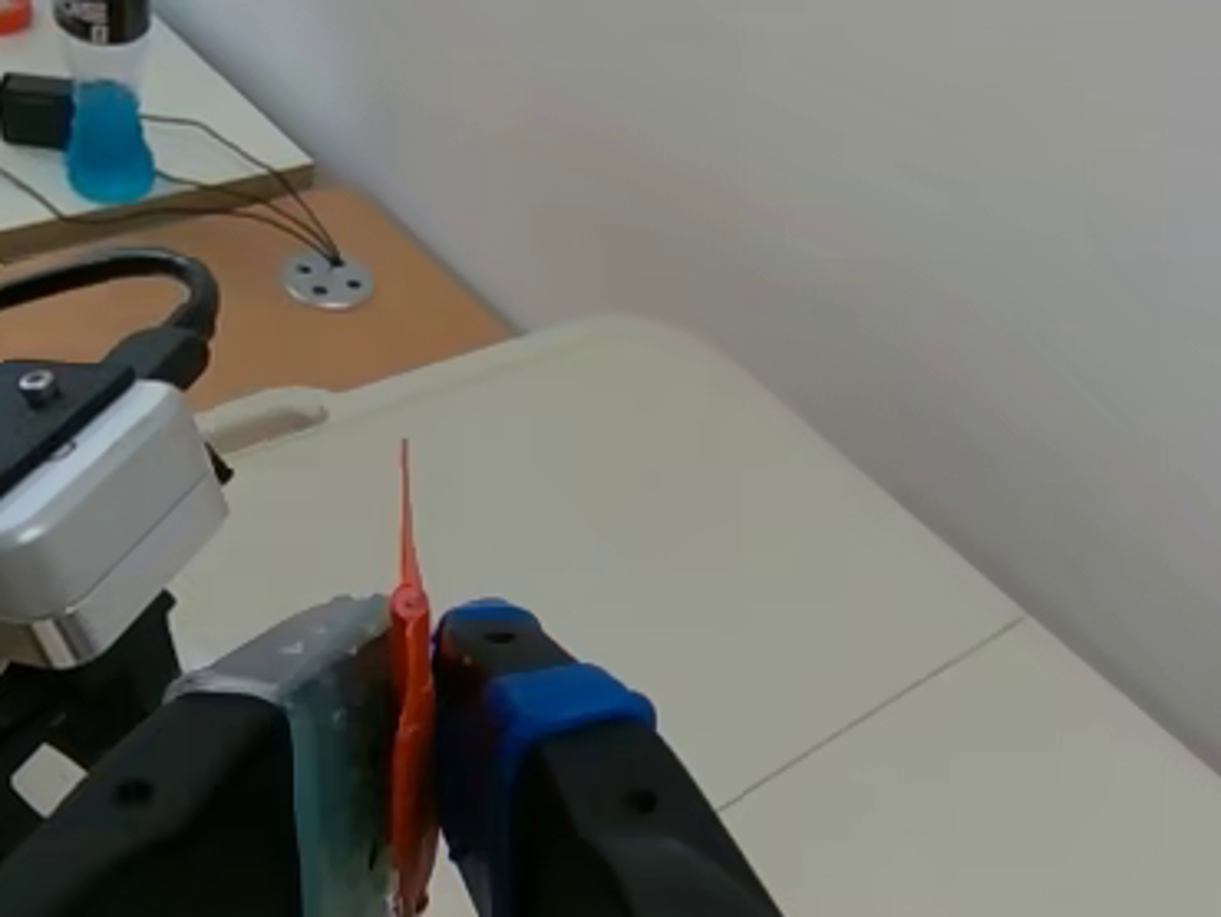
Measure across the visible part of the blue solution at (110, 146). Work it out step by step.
Physical size ~ 9.3 cm
Edges: (110, 84), (110, 202)
Size in the image = 202 - 84 = 118 px
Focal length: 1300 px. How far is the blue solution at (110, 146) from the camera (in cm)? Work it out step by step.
Distance from the camera = focal length * physical size / size in the image = 1300 * 9.3 / 118 = 102.5 cm
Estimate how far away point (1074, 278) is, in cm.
67.7
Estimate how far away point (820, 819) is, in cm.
51.0
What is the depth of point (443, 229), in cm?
109.1
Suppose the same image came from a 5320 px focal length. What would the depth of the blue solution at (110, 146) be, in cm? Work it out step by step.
Distance from the camera = focal length * physical size / size in the image = 5320 * 9.3 / 118 = 419.3 cm
